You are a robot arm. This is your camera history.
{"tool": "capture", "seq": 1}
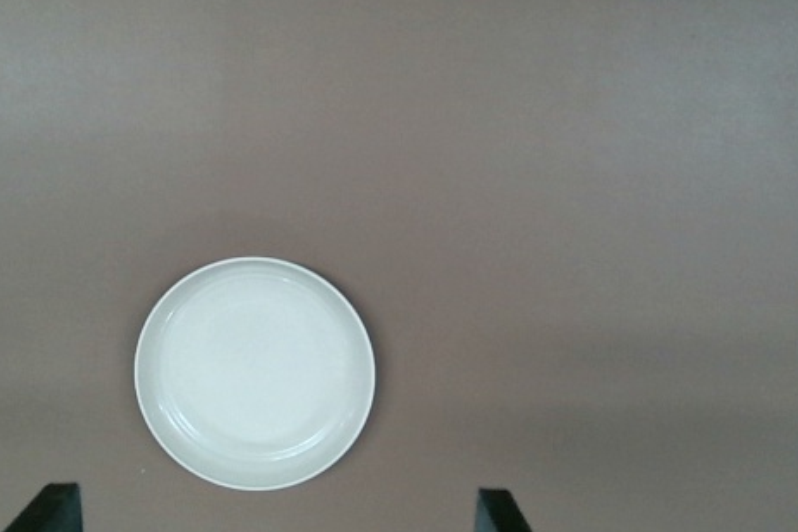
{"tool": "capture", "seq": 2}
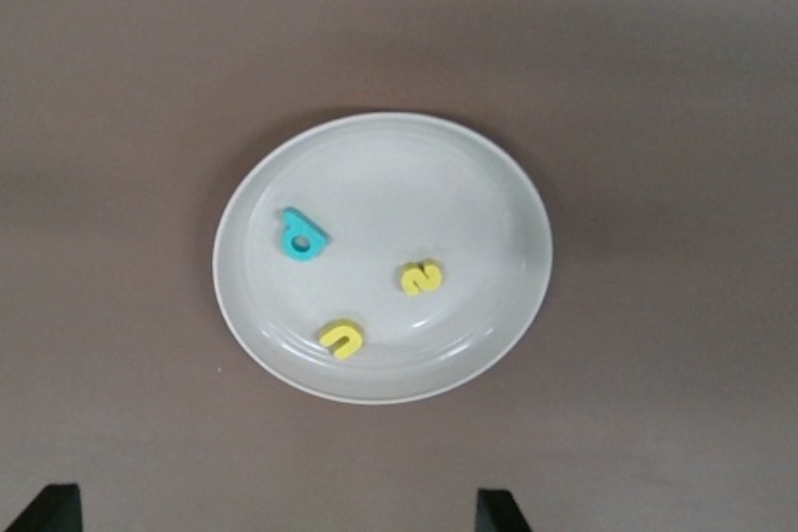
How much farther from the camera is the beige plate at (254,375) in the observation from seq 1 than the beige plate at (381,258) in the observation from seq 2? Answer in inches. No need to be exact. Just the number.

6

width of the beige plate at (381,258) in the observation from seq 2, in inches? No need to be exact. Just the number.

8

